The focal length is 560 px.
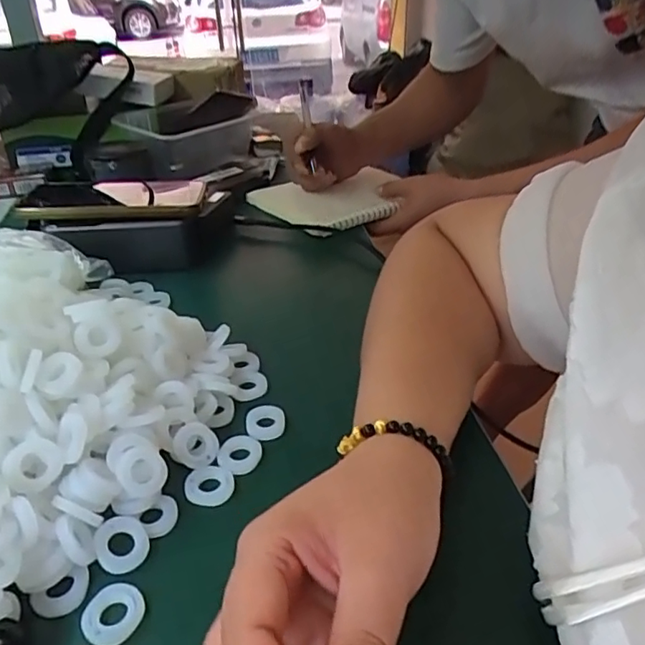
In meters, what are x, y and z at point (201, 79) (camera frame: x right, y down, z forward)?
(-0.168, -0.339, 0.784)

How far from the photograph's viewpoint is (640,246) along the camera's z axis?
0.254 meters

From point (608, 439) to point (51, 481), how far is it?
26.5 centimetres

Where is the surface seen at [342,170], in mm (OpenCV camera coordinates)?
(25, -186, 688)

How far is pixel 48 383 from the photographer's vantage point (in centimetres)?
30.9

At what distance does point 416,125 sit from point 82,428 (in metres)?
0.614

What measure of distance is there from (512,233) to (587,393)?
143 mm

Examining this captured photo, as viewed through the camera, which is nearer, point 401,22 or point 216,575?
point 216,575

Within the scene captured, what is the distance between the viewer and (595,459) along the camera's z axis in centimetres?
23.4

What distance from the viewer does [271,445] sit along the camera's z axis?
0.351 m

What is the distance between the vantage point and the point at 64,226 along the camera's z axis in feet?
1.623

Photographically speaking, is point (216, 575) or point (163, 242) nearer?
point (216, 575)

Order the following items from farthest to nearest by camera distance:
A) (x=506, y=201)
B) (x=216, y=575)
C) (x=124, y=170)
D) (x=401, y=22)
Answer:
(x=401, y=22)
(x=124, y=170)
(x=506, y=201)
(x=216, y=575)

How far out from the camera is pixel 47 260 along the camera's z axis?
39.8 cm

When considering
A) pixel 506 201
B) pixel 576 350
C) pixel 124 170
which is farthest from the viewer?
pixel 124 170

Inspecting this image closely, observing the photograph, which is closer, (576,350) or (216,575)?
(576,350)

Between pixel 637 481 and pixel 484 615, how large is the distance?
0.355 ft

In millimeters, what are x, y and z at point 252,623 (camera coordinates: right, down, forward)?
(-22, 93, 174)

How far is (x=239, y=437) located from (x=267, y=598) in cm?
17.2

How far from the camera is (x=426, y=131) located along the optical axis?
770mm

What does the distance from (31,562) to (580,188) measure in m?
0.349

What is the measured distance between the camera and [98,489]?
0.949 feet

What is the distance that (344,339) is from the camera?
22.51 inches
